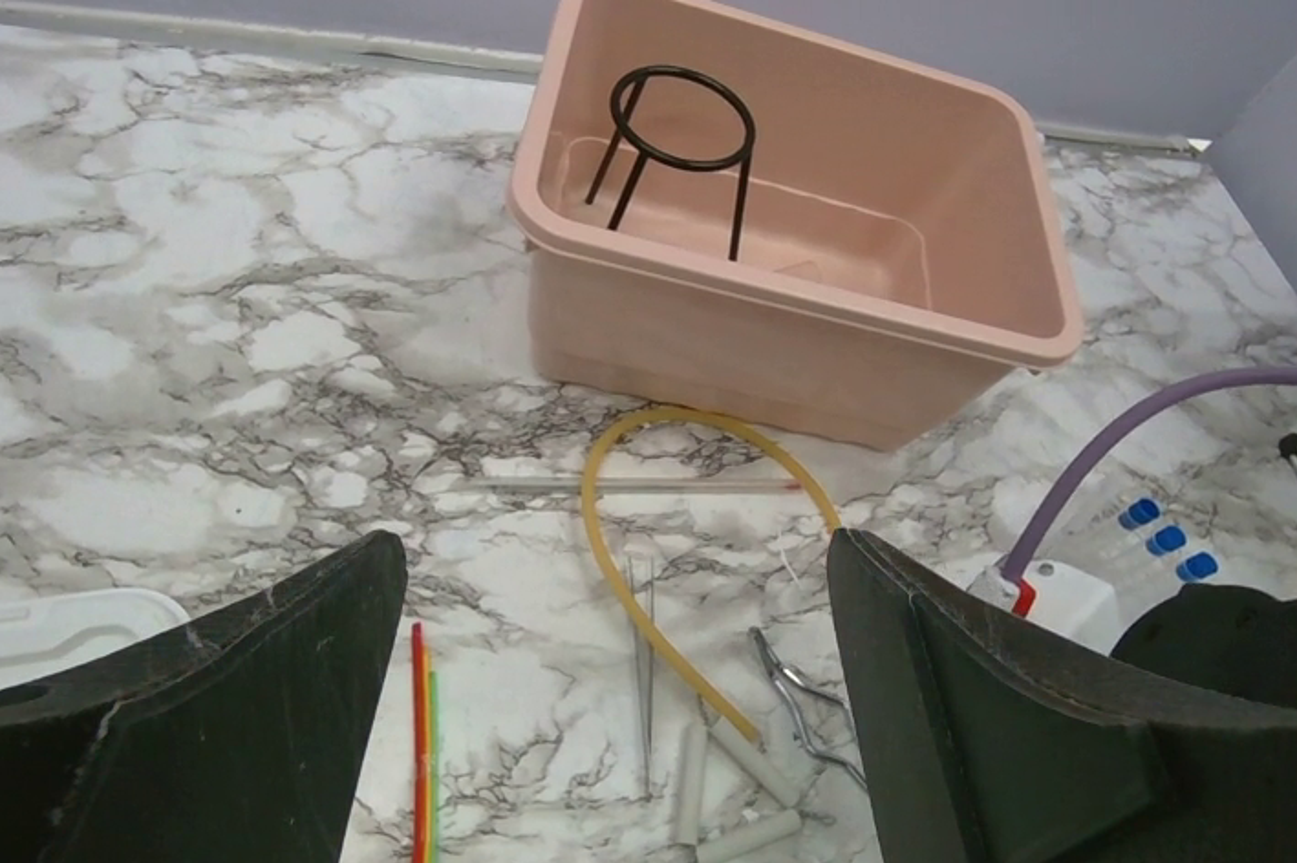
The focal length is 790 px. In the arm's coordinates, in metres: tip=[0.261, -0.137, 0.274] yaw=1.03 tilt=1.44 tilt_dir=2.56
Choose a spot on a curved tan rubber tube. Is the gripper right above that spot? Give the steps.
Curved tan rubber tube: pixel (659, 415)
Where the gripper would land: (499, 781)
Gap right in the picture ≈ 0.076 m
Gap up in the picture ≈ 0.209 m
Picture right, in the arm's axes = (cos(yaw), sin(yaw)) = (cos(1.03), sin(1.03)) = (0.515, 0.857)
Picture up, in the arm's axes = (-sin(yaw), cos(yaw)) = (-0.857, 0.515)
Move = gap right × picture right + gap up × picture up = 0.076 × (0.515, 0.857) + 0.209 × (-0.857, 0.515) = (-0.140, 0.173) m
New position = tip + move = (0.261, -0.137) + (-0.140, 0.173) = (0.121, 0.036) m
Length of the move = √((-0.140)² + 0.173²) = 0.223 m
Lined up (within 0.02 m)? 0.223 ≥ 0.02, so no
